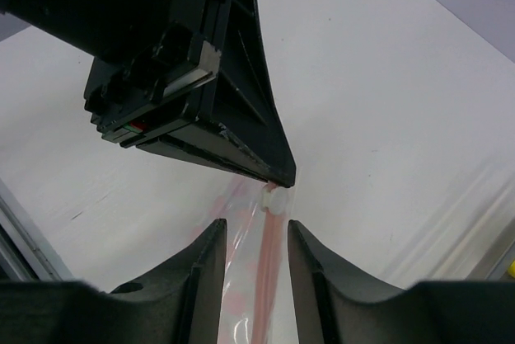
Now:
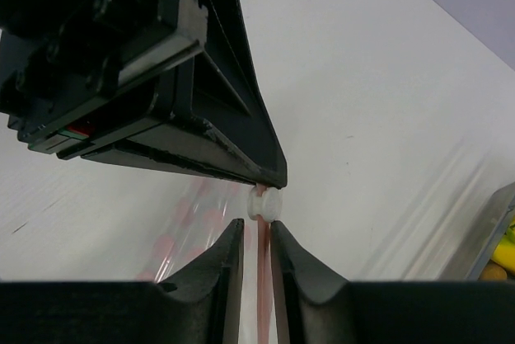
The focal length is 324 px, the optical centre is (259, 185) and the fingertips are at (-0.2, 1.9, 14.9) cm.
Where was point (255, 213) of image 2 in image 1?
[264, 205]
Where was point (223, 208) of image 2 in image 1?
[253, 208]
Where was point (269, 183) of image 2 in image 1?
[278, 181]
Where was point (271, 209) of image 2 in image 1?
[278, 204]
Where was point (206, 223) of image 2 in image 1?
[236, 221]
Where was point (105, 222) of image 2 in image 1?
[146, 215]
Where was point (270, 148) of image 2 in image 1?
[281, 152]
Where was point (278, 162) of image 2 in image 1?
[287, 164]
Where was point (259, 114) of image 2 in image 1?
[273, 124]
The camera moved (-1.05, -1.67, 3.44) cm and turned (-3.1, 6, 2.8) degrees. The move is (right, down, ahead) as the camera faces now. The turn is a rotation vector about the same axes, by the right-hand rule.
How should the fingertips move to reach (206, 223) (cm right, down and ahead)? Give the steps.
In image 1: (236, 221)
Lens distortion: small
Without the rotation = (236, 221) rotated by (3.1, -6, -2.8) degrees = (203, 206)
Parallax in y = 206 - 223 = -17 px
Pixels from centre = 206 - 185 = 21 px
Depth = (focal length * move down - pixels from centre * move ahead) / parallax = (324 * (-1.67) - 21 * 3.44) / (-17) = (-541.08 - 72.24) / (-17) = -613.32 / (-17) = 36.1 cm
Right of the camera = (x - centre x) * depth / focal length = (206 - 259) * 36.1 / 324 = -5.9 cm
Down from the camera = (y - centre y) * depth / focal length = (223 - 185) * 36.1 / 324 = 4.2 cm
From the fingertips = (right, down, depth) - fingertips = (-5.9, 4.2, 36.1) - (-0.2, 1.9, 14.9) = (-5.7, 2.3, 21.2) cm
Between the fingers? no
